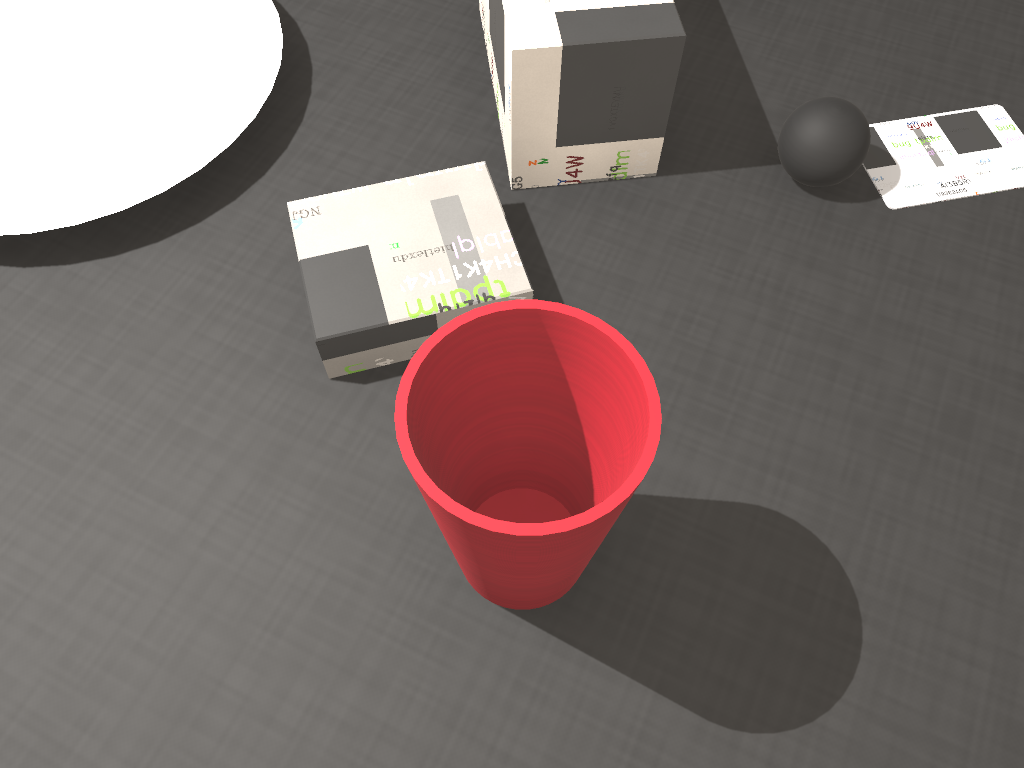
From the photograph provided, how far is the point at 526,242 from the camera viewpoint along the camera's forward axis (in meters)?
0.37

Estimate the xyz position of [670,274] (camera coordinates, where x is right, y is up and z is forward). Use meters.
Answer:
(0.070, 0.048, 0.361)

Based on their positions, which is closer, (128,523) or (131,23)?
(128,523)

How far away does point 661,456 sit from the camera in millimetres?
317

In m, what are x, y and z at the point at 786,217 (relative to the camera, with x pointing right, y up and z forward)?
(0.127, 0.077, 0.378)

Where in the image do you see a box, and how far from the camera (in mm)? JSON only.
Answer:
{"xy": [402, 263], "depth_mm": 327}

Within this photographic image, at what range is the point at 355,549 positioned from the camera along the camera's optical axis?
0.30 m

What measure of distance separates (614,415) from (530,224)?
0.536 feet

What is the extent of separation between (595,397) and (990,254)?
237 mm

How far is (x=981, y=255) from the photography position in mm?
367

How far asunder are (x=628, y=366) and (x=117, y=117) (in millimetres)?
319

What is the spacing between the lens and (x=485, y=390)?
0.818 ft

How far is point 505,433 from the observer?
27.3 cm

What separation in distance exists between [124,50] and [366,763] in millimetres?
374

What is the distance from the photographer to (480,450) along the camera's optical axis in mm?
274

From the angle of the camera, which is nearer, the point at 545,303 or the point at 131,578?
the point at 545,303

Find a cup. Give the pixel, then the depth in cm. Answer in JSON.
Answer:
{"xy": [526, 441], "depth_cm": 27.9}

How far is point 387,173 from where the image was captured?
391 mm
